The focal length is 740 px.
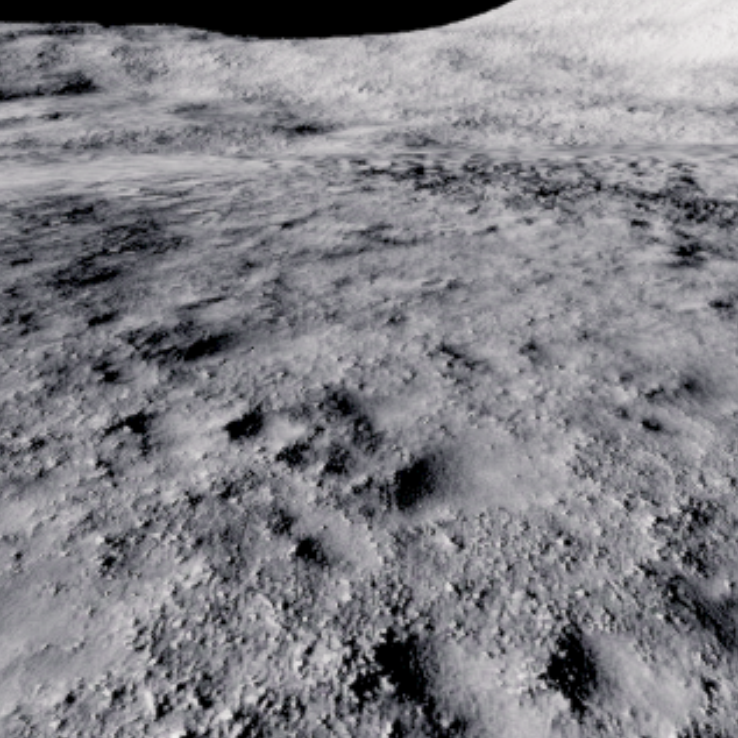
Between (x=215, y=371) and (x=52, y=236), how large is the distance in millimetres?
9014

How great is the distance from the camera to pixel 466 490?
6.34 meters

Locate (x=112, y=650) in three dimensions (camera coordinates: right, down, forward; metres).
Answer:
(-1.57, 1.72, 4.23)

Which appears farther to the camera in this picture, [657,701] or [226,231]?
[226,231]

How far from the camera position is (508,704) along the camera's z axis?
404 centimetres

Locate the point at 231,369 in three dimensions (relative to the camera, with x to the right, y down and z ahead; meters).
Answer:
(-1.64, 0.04, 8.81)

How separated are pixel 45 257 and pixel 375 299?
256 inches

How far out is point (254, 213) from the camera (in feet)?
63.4

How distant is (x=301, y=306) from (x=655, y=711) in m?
8.29

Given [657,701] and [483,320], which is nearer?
[657,701]

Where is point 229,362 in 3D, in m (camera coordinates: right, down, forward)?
(-1.71, -0.04, 9.02)

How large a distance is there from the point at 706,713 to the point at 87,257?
508 inches

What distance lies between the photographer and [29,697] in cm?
384

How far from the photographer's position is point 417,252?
15258mm

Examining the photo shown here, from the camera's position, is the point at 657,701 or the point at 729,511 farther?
the point at 729,511

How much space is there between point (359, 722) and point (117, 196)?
20.6 meters

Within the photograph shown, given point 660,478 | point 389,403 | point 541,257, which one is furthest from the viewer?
point 541,257

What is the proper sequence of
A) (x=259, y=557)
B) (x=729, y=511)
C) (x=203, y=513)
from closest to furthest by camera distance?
(x=259, y=557)
(x=203, y=513)
(x=729, y=511)

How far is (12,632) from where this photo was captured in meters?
4.34

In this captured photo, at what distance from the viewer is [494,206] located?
839 inches

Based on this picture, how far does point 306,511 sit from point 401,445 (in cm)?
149

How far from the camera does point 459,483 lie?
21.2 feet

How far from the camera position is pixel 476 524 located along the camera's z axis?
5.82m
